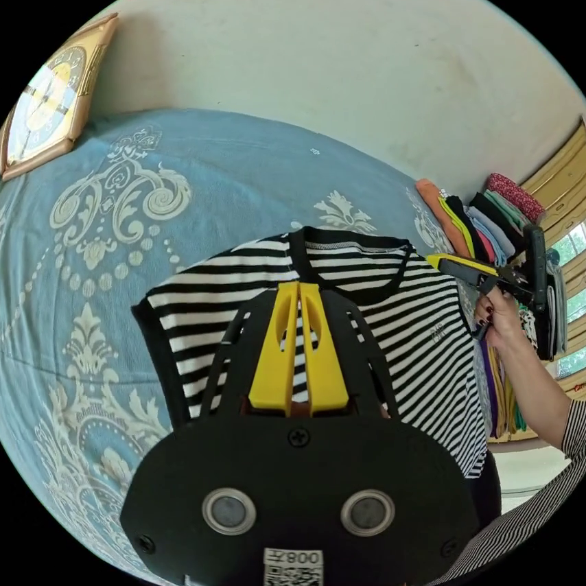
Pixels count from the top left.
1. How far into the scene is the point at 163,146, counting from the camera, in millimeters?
282
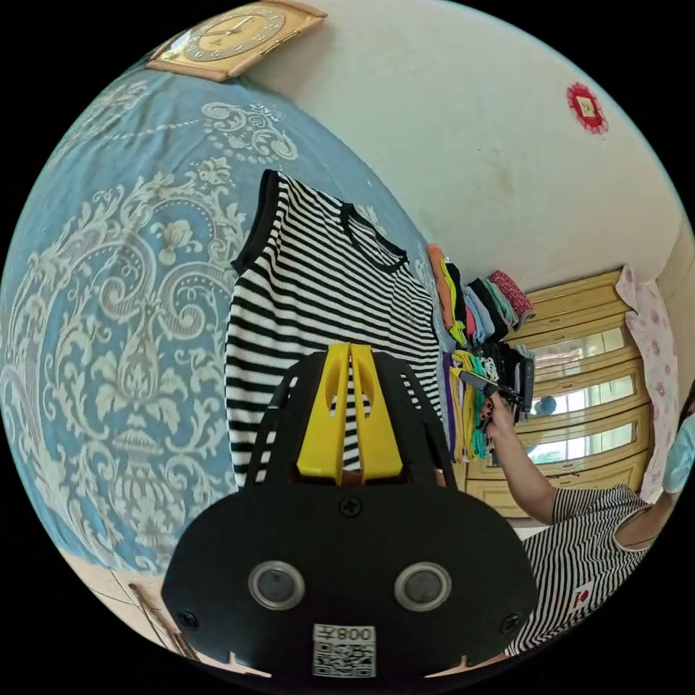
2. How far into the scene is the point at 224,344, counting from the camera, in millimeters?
214
